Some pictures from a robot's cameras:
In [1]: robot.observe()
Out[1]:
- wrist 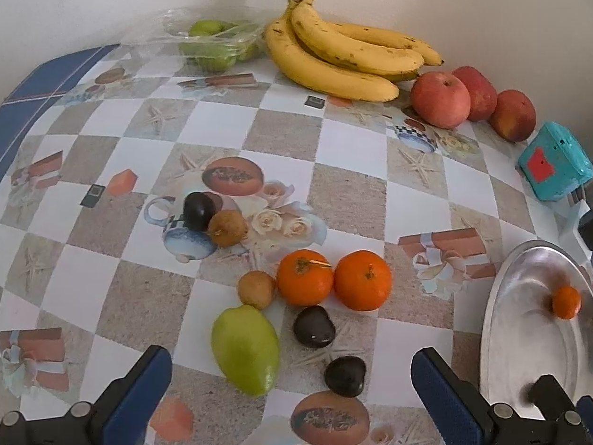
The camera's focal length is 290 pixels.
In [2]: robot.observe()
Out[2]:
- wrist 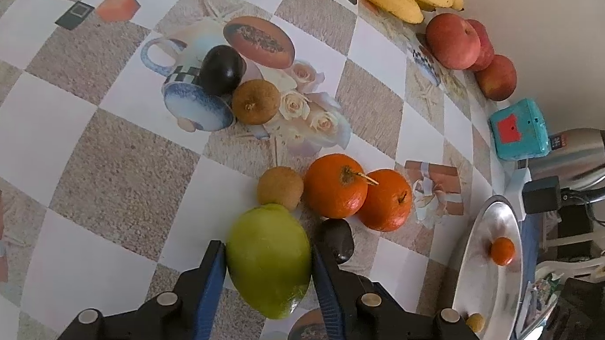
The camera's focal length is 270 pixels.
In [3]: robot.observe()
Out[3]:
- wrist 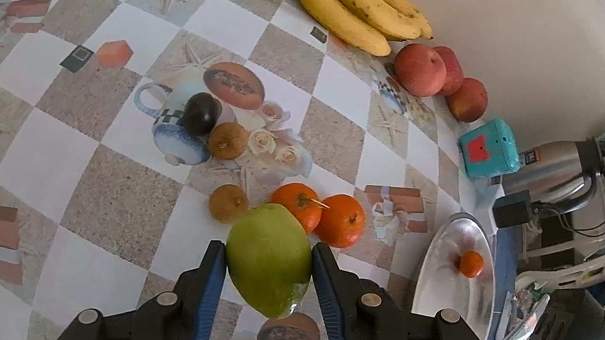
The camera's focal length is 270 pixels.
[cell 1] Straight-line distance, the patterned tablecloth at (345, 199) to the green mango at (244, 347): 14.5 centimeters.
